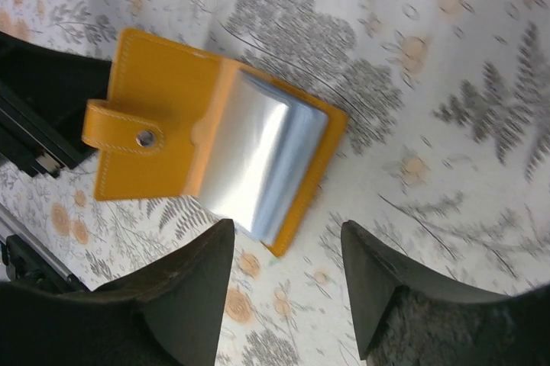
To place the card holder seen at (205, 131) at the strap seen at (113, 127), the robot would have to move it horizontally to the left in the image.
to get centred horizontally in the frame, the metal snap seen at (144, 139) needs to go right.
